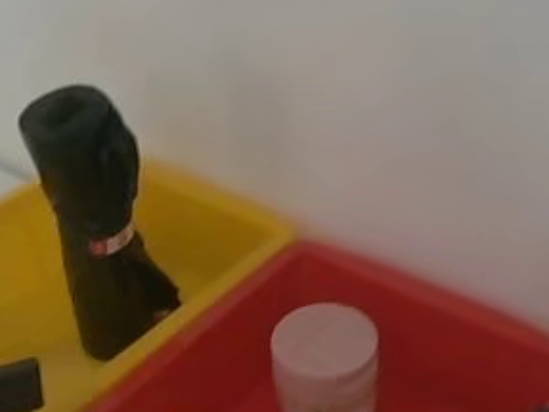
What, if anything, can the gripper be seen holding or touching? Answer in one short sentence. The gripper can't be seen holding or touching anything.
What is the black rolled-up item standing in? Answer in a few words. in the yellow bin
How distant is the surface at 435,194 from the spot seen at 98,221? Roughly 173 mm.
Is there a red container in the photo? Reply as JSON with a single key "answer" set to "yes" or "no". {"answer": "yes"}
